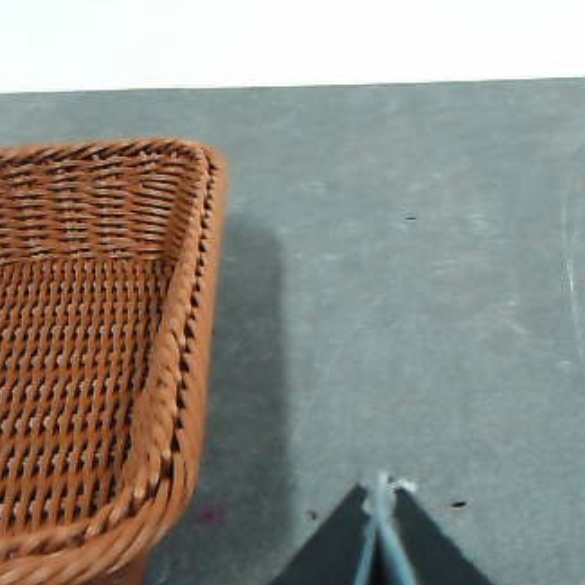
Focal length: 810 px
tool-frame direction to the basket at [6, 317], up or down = down
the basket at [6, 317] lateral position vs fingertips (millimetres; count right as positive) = -173
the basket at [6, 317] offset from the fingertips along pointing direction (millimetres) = 238
